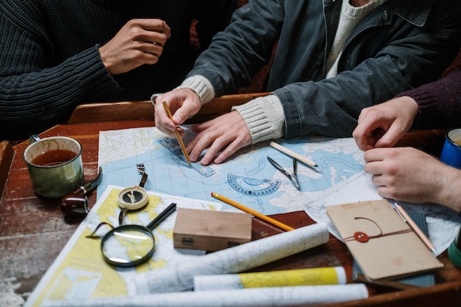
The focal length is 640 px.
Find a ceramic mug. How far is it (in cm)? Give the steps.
Location: (54, 165)
Endpoints: (36, 135), (66, 194)
Size in the image = √((66 - 36)² + (194 - 135)²) = 66 px
Actual size ≈ 12.6 cm
Depth = focal length × actual size / size in the image = 640 × 12.6 / 66 = 122.2 cm
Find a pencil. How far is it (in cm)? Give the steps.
Location: (251, 211)
Endpoints: (211, 193), (293, 229)
Size in the image = √((293 - 211)² + (229 - 193)²) = 90 px
Actual size ≈ 16.5 cm
Depth = focal length × actual size / size in the image = 640 × 16.5 / 90 = 117.3 cm
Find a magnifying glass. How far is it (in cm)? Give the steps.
Location: (132, 242)
Endpoints: (105, 260), (175, 209)
Size in the image = √((175 - 105)² + (260 - 209)²) = 87 px
Actual size ≈ 15.1 cm
Depth = focal length × actual size / size in the image = 640 × 15.1 / 87 = 111.1 cm
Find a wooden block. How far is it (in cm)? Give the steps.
Location: (210, 229)
Endpoints: (173, 230), (251, 228)
Size in the image = √((251 - 173)² + (230 - 228)²) = 78 px
Actual size ≈ 13.6 cm
Depth = focal length × actual size / size in the image = 640 × 13.6 / 78 = 111.6 cm
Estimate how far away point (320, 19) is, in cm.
162.0
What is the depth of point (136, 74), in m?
1.78
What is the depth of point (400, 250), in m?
1.11
